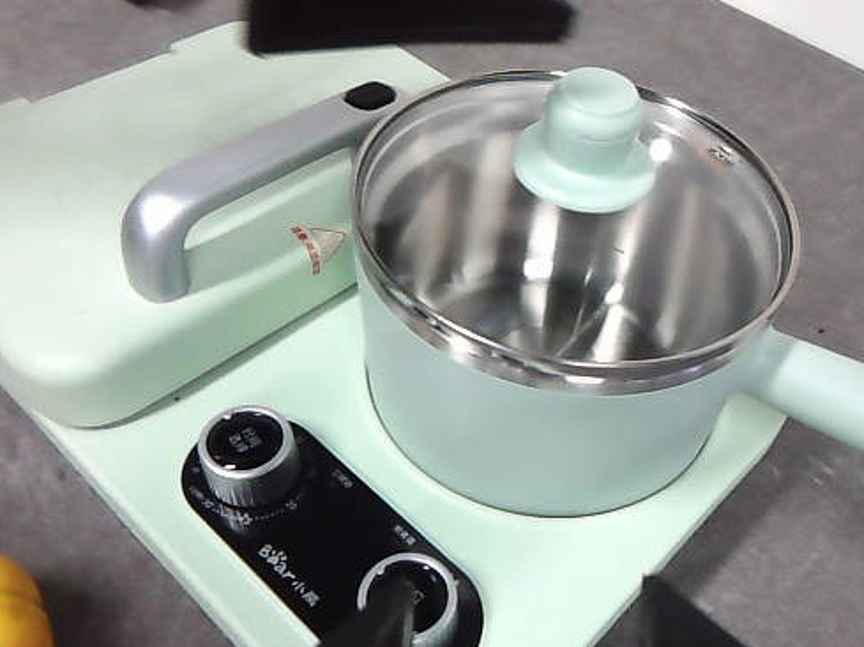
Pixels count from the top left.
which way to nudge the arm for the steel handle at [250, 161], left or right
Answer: left
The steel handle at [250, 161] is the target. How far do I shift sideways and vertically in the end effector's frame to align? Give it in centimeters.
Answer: 10.5 left, 5.2 up
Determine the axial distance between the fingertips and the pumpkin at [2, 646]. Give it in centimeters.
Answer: 11.7
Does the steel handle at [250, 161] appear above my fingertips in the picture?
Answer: yes
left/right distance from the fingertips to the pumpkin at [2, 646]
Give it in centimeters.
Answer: 17.5 left
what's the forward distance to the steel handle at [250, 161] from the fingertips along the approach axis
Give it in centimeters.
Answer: 21.5
